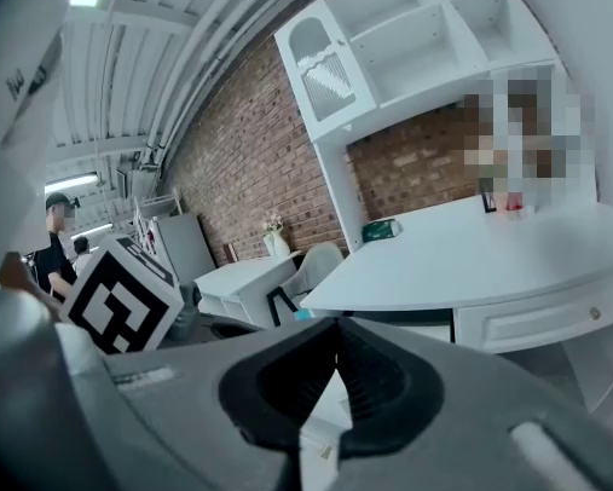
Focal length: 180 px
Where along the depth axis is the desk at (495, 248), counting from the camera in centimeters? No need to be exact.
33
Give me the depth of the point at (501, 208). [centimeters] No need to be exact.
46
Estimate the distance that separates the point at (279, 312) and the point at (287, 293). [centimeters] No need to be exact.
13
